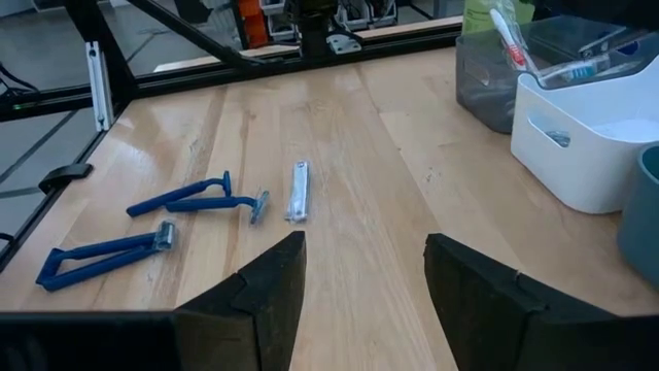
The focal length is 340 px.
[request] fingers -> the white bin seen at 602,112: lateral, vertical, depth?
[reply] Right 29.4 cm; up 0.4 cm; forward 28.4 cm.
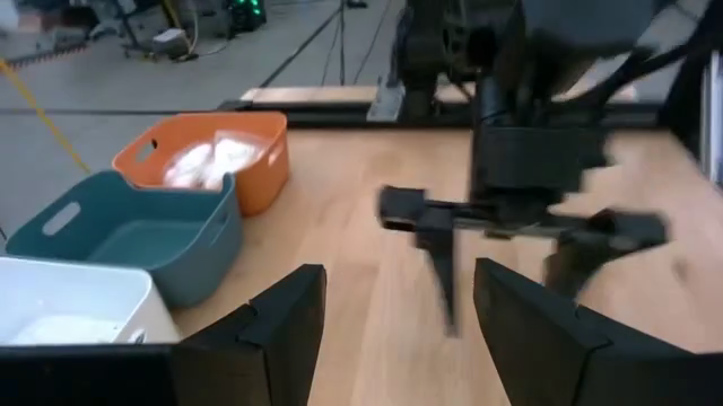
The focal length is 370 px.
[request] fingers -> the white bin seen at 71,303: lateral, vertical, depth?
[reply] Left 29.8 cm; down 15.6 cm; forward 20.4 cm.
